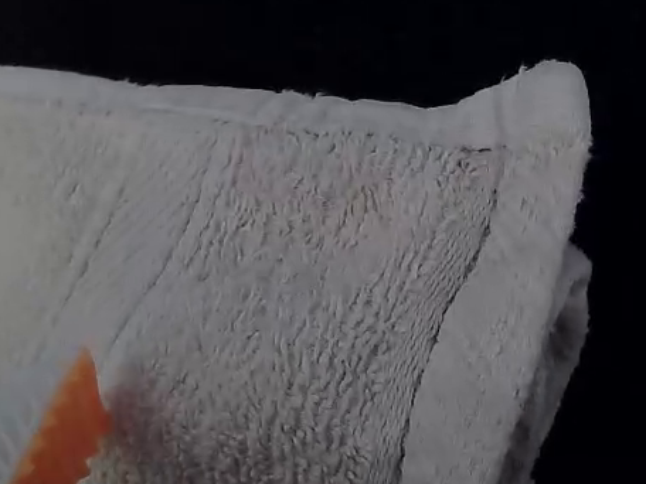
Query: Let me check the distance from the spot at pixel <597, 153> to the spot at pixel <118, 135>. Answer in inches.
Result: 3.8 inches.
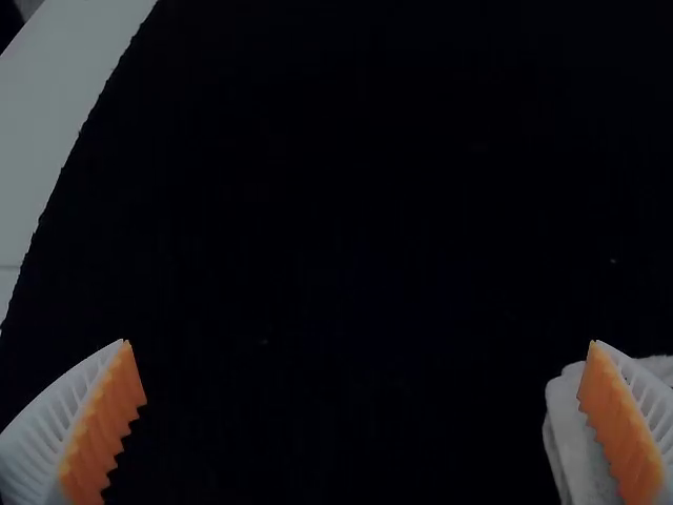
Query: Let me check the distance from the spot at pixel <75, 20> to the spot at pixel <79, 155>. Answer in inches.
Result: 10.2 inches.
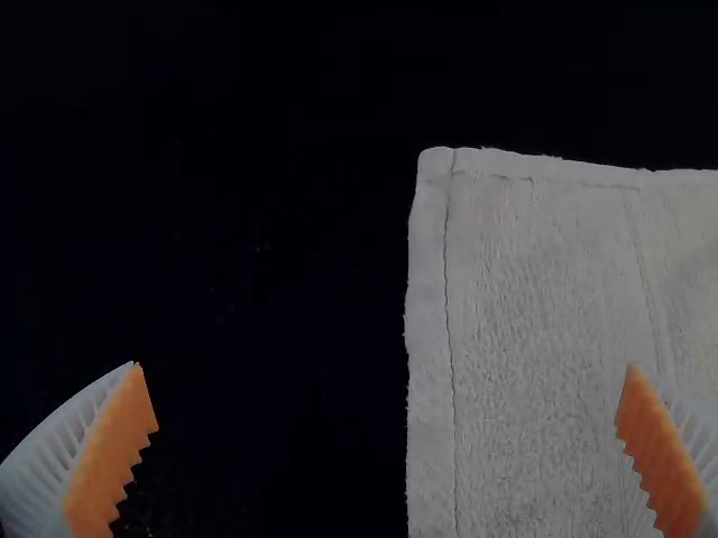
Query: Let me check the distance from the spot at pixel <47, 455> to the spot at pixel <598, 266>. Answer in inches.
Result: 7.1 inches.
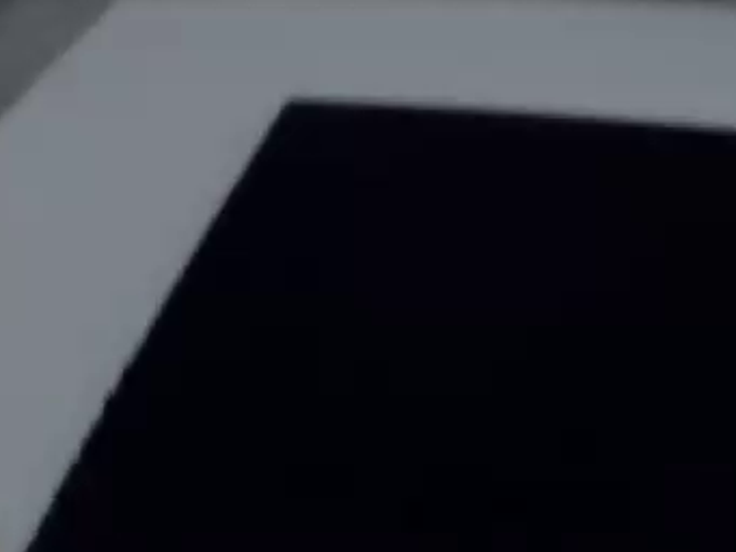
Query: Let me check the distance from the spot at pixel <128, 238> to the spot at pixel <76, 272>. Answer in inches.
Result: 1.6 inches.
